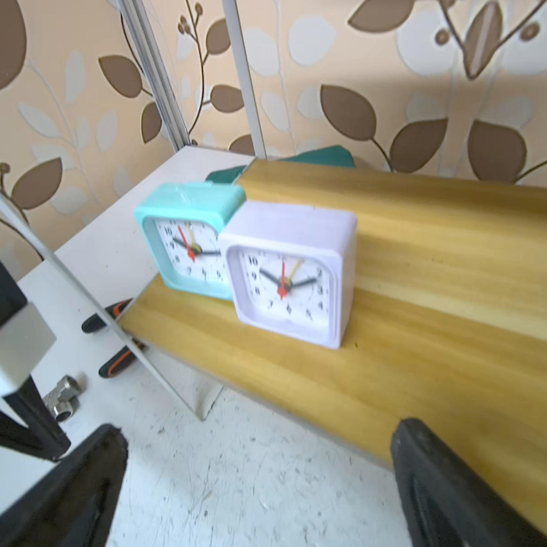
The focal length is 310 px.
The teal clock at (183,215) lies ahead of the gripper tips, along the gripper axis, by 9.6 cm.
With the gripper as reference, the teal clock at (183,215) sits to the left.
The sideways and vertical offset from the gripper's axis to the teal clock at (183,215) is 3.9 cm to the left and 3.8 cm up.
